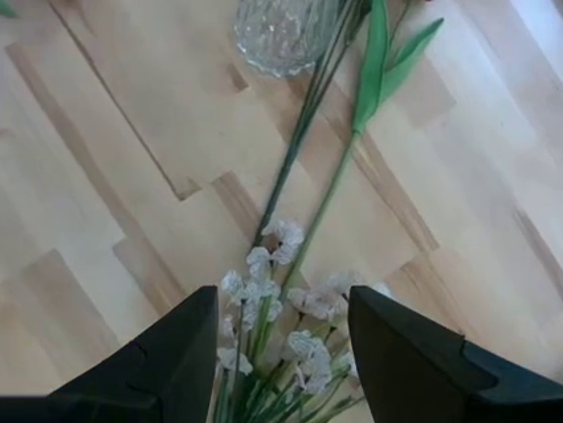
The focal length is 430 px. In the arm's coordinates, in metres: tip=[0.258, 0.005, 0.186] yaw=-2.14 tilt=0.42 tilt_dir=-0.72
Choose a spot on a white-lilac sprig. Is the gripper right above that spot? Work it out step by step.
White-lilac sprig: at (276, 305)
Spot straight below the gripper: (251, 275)
Gap right in the picture ~ 0.018 m
Gap up in the picture ~ -0.021 m
Picture right, in the arm's axes = (cos(yaw), sin(yaw)) = (cos(-2.14), sin(-2.14)) = (-0.539, -0.842)
Picture up, in the arm's axes = (-sin(yaw), cos(yaw)) = (0.842, -0.539)
Move = gap right * picture right + gap up * picture up = 0.018 * (-0.539, -0.842) + (-0.021) * (0.842, -0.539) = (-0.027, -0.004) m
Goal = tip + move = (0.258, 0.005) + (-0.027, -0.004) = (0.231, 0.001) m
Distance to move = sqrt((-0.027)**2 + (-0.004)**2) = 0.027 m
Lined up (within 0.02 m)? 0.027 >= 0.02, so no
